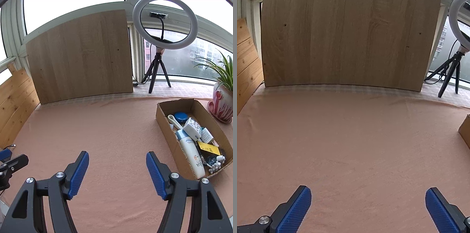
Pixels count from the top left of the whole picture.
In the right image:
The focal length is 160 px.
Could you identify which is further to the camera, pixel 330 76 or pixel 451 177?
pixel 330 76

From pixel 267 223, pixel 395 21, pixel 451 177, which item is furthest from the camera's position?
pixel 395 21

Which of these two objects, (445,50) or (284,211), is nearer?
(284,211)

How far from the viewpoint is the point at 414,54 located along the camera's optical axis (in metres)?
0.459

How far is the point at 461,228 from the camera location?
4.9 centimetres

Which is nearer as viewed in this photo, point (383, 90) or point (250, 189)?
point (250, 189)

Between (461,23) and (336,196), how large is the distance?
681 mm

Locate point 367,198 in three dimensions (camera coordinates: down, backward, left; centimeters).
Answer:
(14.0, -24.0, -2.2)

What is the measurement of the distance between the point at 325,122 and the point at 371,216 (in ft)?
0.776

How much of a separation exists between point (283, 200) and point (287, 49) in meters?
0.426

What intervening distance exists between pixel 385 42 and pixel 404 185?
0.402m

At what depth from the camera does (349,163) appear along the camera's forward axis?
0.292 m

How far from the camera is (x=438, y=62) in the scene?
60.1 centimetres

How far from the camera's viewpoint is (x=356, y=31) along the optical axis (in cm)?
42.3

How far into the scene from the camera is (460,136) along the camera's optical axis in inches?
14.62

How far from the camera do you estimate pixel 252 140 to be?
31.6cm

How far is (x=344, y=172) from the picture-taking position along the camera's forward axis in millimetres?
279

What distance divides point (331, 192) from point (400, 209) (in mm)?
124

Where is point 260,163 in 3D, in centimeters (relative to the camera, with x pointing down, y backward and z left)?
(8.7, -27.6, 19.7)

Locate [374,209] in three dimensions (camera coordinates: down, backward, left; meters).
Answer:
(0.153, -0.226, -0.034)

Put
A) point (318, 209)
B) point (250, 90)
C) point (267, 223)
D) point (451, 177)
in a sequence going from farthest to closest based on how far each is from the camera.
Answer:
point (250, 90), point (451, 177), point (318, 209), point (267, 223)

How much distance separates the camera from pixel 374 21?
0.407 metres

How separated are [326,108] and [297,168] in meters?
0.186
